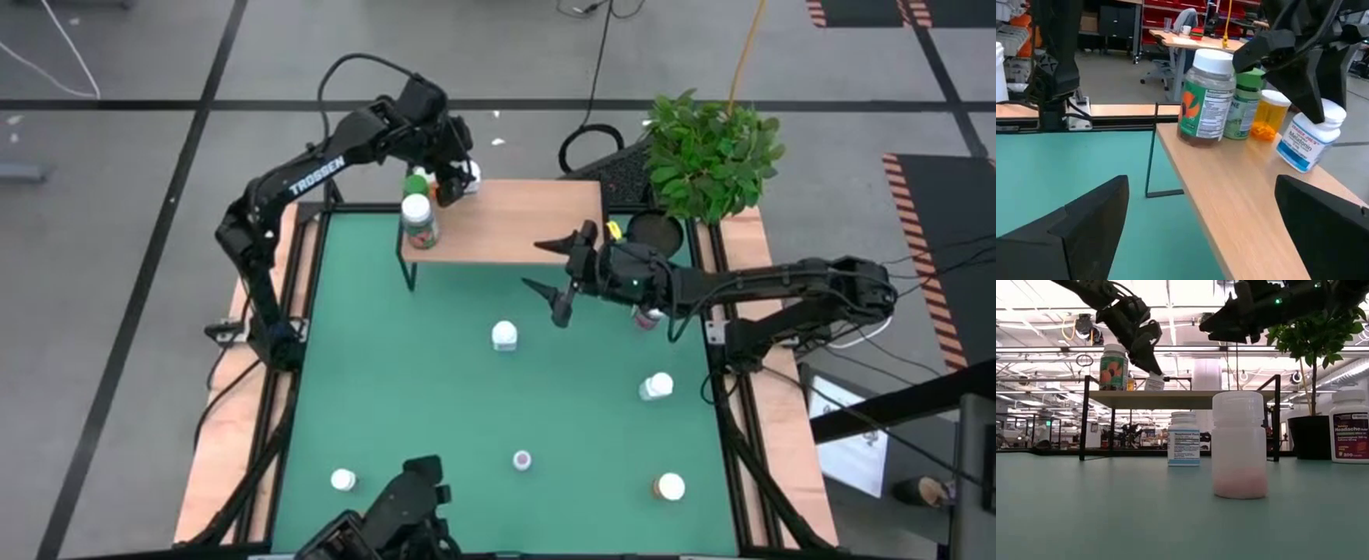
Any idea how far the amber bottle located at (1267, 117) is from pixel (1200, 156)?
About 12.0 centimeters

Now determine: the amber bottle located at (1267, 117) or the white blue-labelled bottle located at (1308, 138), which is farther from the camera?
The amber bottle

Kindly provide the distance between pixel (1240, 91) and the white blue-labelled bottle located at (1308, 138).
About 10.0 centimeters

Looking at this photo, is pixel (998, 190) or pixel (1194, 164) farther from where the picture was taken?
Pixel (998, 190)

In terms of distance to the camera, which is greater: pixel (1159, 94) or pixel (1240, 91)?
Pixel (1159, 94)

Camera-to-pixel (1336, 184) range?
About 30.2 centimeters

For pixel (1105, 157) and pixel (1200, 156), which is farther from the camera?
Pixel (1105, 157)

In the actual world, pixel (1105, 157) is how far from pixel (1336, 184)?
About 39.8 centimeters

